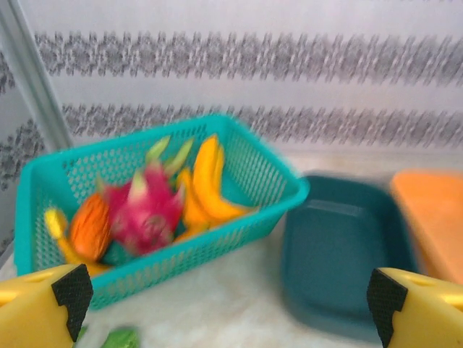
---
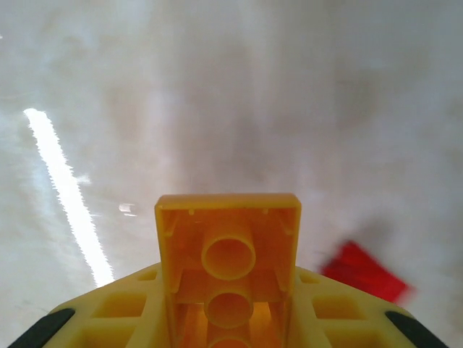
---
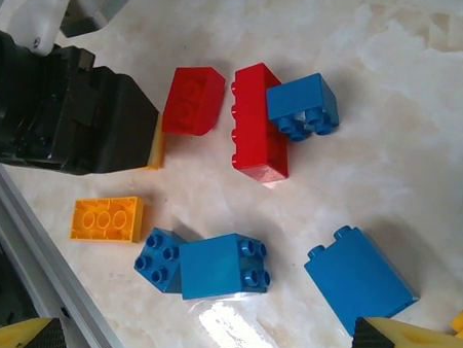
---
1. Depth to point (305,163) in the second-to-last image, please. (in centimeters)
about 14.1 cm
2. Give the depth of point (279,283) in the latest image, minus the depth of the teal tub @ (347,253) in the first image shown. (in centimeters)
-19.7 cm
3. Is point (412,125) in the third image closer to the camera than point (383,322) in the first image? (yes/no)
no
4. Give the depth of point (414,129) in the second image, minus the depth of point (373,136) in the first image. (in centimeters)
-44.3 cm
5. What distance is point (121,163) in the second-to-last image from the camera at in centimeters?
about 12.6 cm
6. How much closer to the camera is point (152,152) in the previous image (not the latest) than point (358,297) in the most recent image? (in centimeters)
5.3 cm
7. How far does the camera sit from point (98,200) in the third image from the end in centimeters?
about 42.2 cm
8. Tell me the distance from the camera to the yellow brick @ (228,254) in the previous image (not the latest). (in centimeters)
about 7.6 cm
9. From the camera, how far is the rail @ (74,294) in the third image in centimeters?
about 31.6 cm
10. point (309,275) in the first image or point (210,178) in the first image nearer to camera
point (309,275) in the first image
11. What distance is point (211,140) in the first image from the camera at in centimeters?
about 51.4 cm
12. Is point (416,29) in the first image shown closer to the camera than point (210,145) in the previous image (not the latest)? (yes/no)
no
